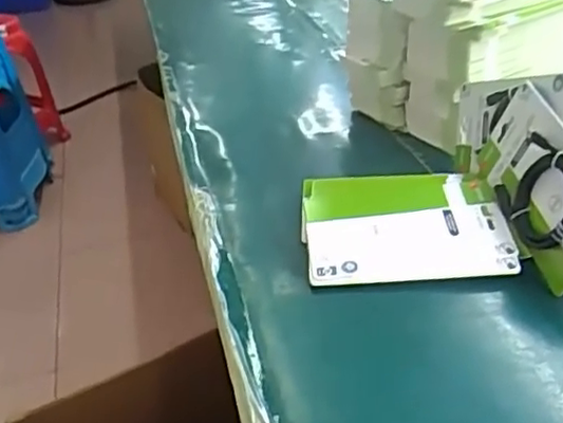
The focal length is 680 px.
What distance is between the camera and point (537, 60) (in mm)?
800

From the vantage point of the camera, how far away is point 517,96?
643mm

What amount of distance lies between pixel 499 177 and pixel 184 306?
1.461m

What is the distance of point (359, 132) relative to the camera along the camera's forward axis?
938 mm

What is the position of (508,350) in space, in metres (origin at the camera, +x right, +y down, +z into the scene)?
(0.171, 0.105, 0.510)

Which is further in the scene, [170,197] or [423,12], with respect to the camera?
[170,197]

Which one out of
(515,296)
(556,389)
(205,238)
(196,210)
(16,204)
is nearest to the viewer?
(556,389)

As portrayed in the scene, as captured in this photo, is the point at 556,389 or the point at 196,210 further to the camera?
the point at 196,210

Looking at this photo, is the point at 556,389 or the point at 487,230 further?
the point at 487,230

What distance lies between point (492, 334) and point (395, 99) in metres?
0.416

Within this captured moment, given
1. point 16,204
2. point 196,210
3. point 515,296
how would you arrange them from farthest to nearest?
point 16,204 > point 196,210 > point 515,296

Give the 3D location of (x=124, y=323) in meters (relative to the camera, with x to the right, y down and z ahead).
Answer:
(-0.475, 0.336, 2.075)

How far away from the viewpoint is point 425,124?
825 mm

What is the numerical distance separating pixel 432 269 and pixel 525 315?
8.7 centimetres

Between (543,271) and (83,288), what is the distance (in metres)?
1.748

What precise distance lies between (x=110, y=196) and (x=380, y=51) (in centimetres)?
148.4

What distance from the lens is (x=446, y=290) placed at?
0.578 meters

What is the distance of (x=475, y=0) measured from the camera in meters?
0.687

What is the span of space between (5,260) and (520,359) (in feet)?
6.272

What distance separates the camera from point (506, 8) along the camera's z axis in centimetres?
70.7

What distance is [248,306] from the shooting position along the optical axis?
58.5 centimetres

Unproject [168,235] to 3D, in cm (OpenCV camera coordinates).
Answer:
(-33.6, 7.1, 204.2)

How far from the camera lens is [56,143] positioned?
2644 mm
